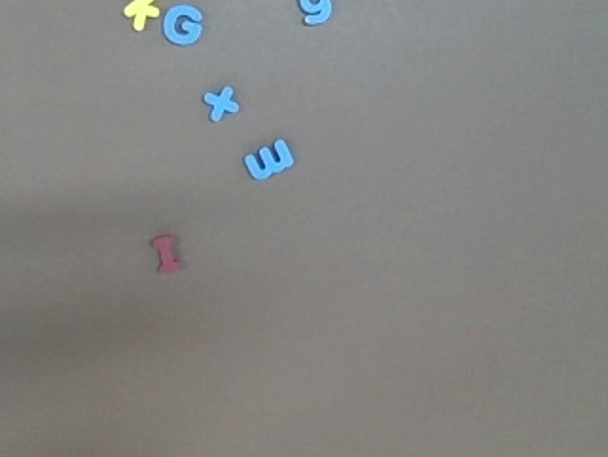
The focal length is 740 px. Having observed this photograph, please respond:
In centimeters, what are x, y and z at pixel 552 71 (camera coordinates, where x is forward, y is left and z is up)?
(63.4, -20.1, 13.0)

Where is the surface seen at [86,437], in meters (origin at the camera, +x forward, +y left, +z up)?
(0.643, 0.196, -0.188)

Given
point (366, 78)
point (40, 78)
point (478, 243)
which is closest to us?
point (40, 78)

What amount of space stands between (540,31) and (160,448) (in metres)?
0.483

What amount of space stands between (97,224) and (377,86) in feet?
0.856

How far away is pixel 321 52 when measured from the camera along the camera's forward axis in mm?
604

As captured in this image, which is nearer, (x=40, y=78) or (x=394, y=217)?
(x=40, y=78)

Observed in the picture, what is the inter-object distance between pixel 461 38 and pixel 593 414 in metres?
0.358

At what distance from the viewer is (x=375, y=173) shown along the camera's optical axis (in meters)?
0.631

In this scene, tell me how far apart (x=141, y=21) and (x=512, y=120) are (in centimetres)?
31.7

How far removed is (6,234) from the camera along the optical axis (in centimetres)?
59.7

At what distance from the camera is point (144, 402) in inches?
25.36

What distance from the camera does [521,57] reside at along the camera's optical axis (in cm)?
62.8

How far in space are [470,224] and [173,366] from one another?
11.21 inches

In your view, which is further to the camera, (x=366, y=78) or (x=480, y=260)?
(x=480, y=260)

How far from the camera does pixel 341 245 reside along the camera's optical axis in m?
0.639

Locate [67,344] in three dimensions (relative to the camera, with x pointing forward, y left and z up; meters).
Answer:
(0.624, 0.207, -0.102)

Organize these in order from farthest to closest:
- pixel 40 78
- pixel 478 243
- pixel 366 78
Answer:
1. pixel 478 243
2. pixel 366 78
3. pixel 40 78

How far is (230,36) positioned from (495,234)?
28.1cm

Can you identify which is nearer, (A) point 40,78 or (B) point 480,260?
(A) point 40,78

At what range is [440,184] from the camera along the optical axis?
0.641 m

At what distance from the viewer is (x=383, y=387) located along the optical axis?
2.203 ft

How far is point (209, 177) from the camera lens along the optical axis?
612 mm
